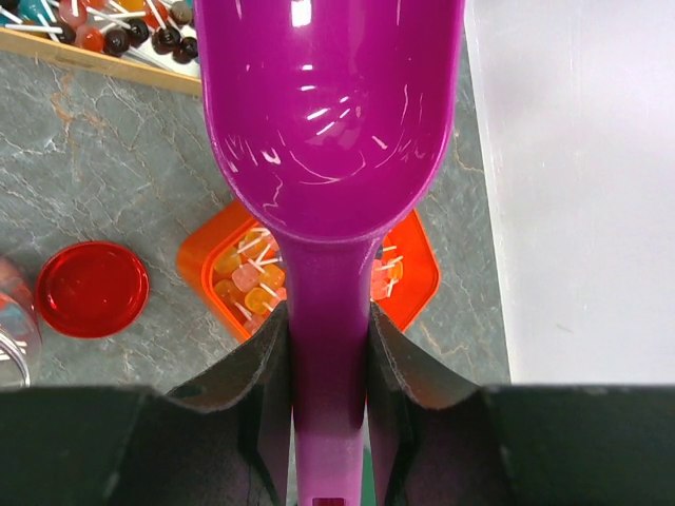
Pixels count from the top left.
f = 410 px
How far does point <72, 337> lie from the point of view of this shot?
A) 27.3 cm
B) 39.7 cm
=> A
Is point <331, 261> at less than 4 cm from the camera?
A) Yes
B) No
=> B
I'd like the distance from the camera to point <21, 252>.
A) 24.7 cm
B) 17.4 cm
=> A
